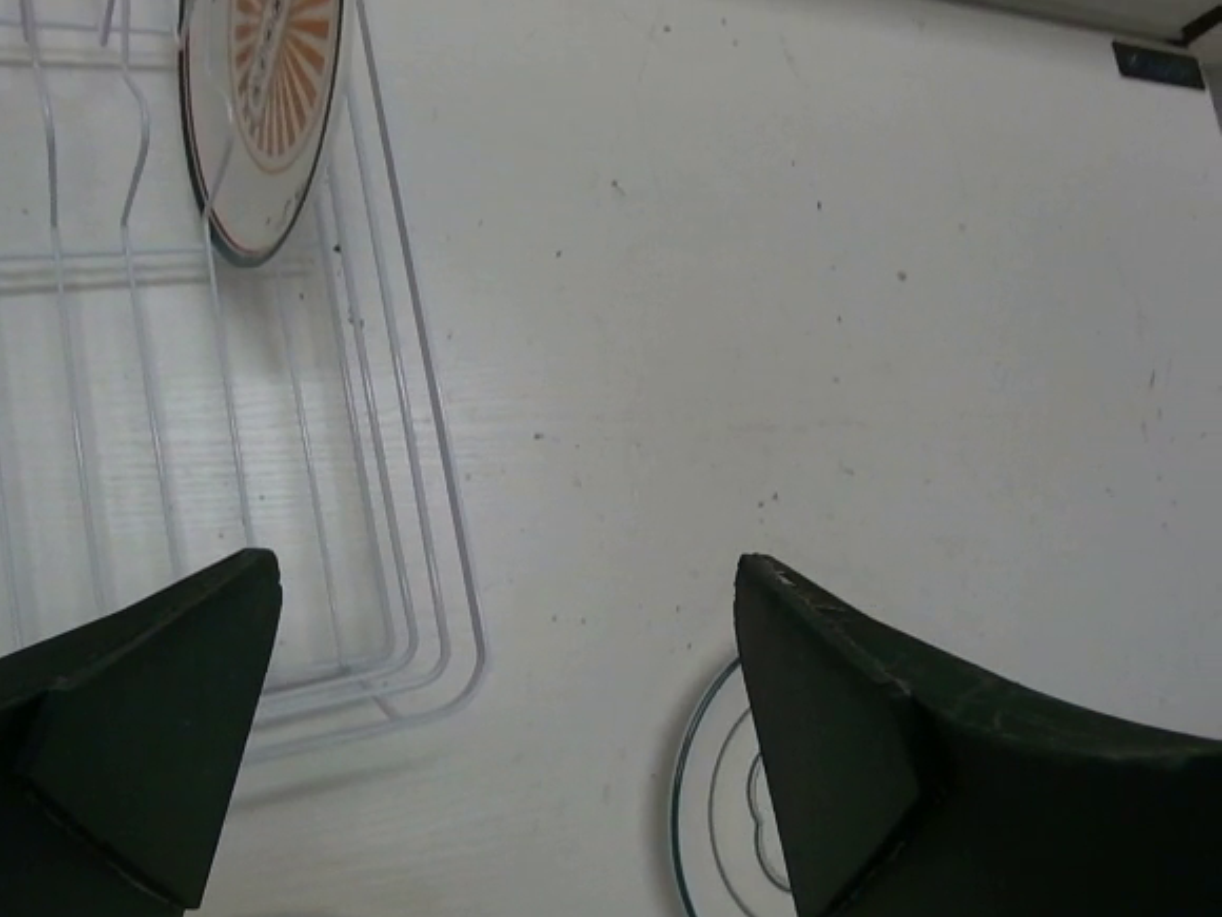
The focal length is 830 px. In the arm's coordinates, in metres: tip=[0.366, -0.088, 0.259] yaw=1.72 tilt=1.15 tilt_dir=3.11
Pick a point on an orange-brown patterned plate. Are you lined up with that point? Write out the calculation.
Orange-brown patterned plate: pixel (266, 95)
Spot straight below the gripper: (326, 630)
Error right in the image ≈ -0.047 m
Error up in the image ≈ 0.208 m
Image right, in the arm's axes = (cos(yaw), sin(yaw)) = (cos(1.72), sin(1.72)) = (-0.149, 0.989)
Image up, in the arm's axes = (-sin(yaw), cos(yaw)) = (-0.989, -0.149)
Move = error right · image right + error up · image up = -0.047 · (-0.149, 0.989) + 0.208 · (-0.989, -0.149) = (-0.199, -0.077) m
Target = tip + move = (0.366, -0.088) + (-0.199, -0.077) = (0.167, -0.165) m
Distance to move = √((-0.199)² + (-0.077)²) = 0.213 m
Lined up (within 0.02 m)? 0.213 ≥ 0.02, so no
